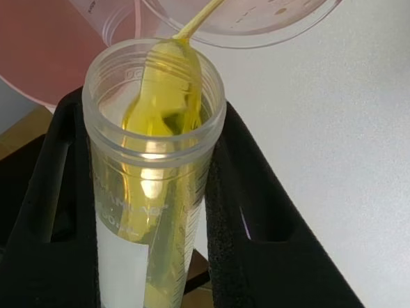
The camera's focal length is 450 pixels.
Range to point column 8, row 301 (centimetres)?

About 6.5 cm

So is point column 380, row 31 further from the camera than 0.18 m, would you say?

Yes

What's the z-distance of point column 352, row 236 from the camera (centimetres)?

About 32.8 cm

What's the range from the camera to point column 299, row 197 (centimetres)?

About 32.9 cm

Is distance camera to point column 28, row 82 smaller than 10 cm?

No

